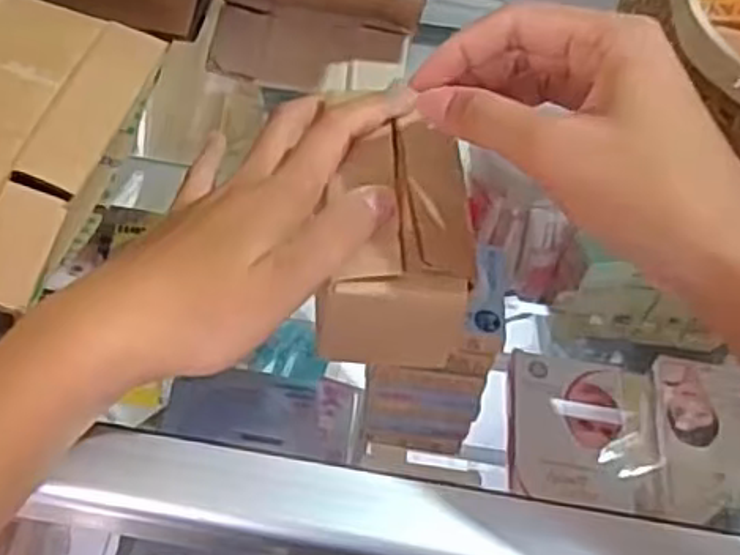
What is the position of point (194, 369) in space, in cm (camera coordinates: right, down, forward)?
(-6.0, 3.1, 30.0)

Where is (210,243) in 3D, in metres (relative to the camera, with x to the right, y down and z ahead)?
(-0.057, -0.012, 0.311)

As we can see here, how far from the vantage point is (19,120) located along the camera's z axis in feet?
1.11

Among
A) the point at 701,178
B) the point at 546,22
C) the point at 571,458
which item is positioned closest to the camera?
the point at 701,178

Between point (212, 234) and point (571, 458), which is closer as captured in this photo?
point (212, 234)

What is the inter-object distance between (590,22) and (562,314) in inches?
14.69

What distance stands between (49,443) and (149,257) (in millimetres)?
70

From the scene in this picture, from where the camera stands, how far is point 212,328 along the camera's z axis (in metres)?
0.30

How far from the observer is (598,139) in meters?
0.27

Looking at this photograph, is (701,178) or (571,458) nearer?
(701,178)

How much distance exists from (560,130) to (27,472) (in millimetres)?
199

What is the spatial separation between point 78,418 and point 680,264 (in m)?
0.19

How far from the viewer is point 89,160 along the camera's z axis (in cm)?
34.2

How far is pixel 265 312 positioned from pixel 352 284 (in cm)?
3.2

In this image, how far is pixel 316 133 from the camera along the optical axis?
0.34 meters

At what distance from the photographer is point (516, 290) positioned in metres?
0.65

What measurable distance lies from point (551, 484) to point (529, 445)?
0.086ft

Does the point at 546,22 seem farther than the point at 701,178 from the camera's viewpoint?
Yes

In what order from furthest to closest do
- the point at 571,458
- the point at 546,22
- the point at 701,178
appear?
1. the point at 571,458
2. the point at 546,22
3. the point at 701,178

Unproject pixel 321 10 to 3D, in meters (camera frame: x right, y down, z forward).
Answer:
(-0.026, -0.140, 0.453)

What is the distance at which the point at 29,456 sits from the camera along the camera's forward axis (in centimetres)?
27.9

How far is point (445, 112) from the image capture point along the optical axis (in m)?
0.30

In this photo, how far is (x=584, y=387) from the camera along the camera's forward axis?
596 mm
